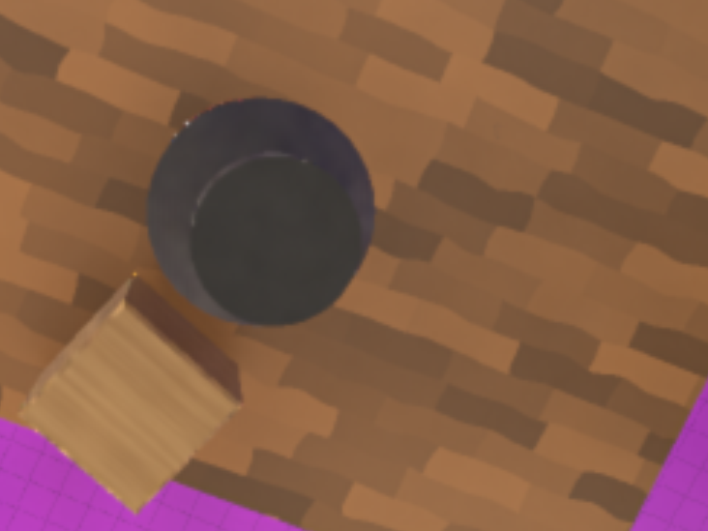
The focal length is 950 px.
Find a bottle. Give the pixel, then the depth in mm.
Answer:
(259, 213), 164 mm

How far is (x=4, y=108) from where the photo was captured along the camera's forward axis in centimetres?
28.9

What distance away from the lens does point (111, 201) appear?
299mm

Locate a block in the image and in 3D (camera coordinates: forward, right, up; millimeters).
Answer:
(134, 396), at (264, -62, -37)

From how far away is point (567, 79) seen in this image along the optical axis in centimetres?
31.6

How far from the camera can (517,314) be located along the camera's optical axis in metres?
0.33

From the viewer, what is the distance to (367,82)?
30.6cm

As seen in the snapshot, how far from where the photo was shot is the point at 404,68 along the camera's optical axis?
0.31m
